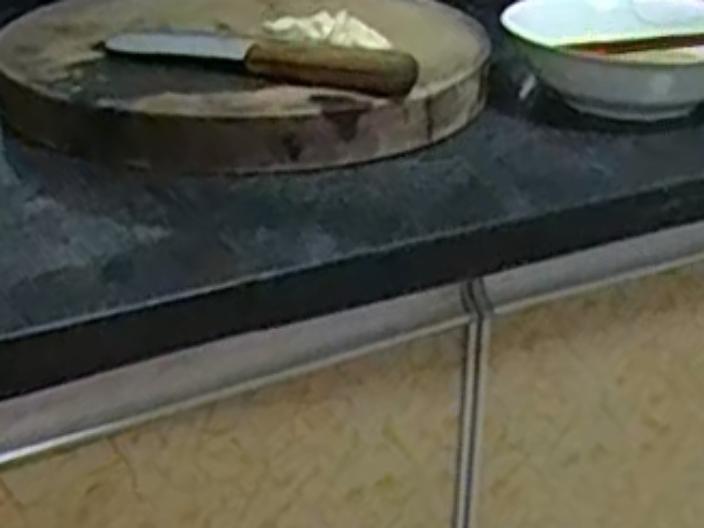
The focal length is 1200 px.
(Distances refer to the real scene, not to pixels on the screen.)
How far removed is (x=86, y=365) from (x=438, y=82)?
278mm

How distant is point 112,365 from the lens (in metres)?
0.58

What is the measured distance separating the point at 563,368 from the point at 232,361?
246mm

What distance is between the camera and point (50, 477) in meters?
0.60

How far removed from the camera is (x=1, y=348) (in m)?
0.54

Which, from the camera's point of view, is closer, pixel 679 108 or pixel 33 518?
pixel 33 518

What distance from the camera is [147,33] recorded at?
2.611 feet

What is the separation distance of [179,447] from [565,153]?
289 millimetres

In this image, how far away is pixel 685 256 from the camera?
29.87 inches

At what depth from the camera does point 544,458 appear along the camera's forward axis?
2.619ft

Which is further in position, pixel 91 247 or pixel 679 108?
pixel 679 108

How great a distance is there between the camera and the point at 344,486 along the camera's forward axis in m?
0.71

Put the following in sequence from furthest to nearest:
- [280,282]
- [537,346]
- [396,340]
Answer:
[537,346]
[396,340]
[280,282]

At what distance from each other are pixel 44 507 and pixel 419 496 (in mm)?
247

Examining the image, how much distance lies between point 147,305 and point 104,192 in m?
0.14

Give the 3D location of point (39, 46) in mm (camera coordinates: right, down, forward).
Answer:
(-205, -143, 776)

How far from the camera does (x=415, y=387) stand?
705mm

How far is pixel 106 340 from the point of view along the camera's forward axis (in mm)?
564

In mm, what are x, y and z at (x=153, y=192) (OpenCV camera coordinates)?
(-115, -42, 691)

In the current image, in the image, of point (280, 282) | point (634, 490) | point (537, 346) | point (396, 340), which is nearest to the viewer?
point (280, 282)

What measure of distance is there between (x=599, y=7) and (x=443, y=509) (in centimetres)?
36.0

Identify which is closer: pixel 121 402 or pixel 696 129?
pixel 121 402

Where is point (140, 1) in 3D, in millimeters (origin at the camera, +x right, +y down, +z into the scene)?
(-151, -187, 843)
